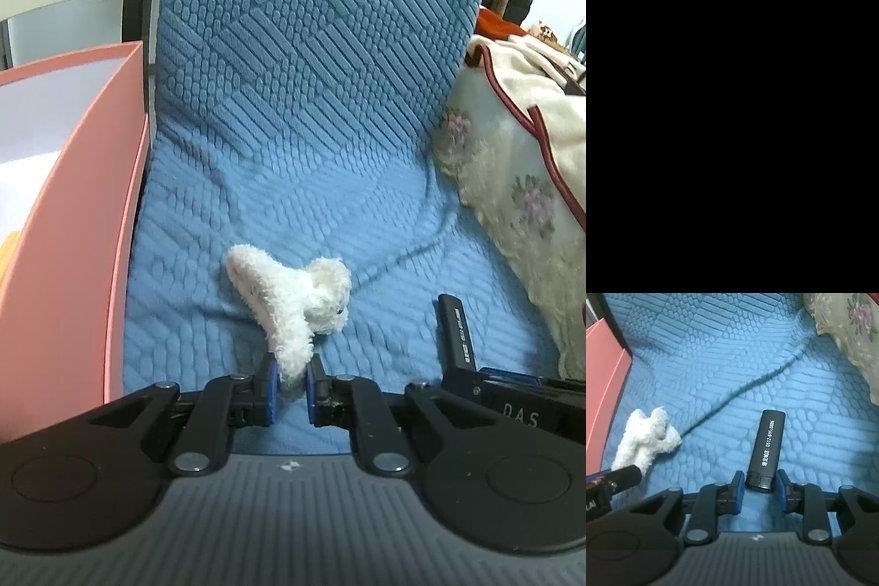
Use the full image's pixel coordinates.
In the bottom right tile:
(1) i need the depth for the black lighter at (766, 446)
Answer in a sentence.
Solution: Its depth is about 18.1 cm.
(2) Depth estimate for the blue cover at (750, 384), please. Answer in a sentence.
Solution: The depth is 25.0 cm.
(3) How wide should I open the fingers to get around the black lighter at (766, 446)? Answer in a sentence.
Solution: I'd put it at 2.4 cm.
